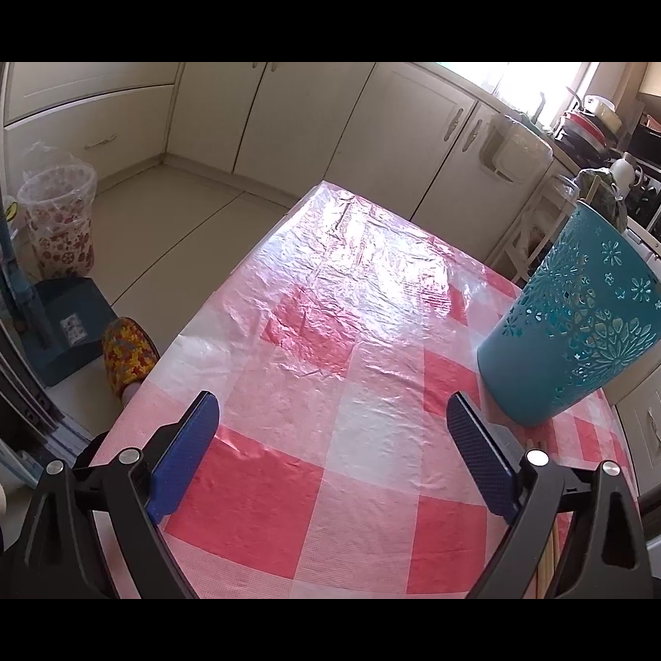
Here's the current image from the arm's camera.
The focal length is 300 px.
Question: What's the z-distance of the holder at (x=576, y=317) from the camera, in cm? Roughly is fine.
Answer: 15

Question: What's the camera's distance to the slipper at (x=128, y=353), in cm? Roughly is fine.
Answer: 43

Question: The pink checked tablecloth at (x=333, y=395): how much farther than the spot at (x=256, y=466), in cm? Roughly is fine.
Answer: 4

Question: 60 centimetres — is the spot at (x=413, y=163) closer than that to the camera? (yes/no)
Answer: No

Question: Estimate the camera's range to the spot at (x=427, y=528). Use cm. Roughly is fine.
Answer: 13

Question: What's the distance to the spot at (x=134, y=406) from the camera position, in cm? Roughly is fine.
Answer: 11

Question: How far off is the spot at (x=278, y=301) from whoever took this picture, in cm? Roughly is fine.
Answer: 19

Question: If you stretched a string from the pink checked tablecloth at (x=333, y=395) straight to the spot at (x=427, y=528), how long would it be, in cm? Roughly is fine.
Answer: 9

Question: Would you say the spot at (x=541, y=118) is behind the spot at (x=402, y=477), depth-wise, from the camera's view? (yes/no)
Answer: Yes

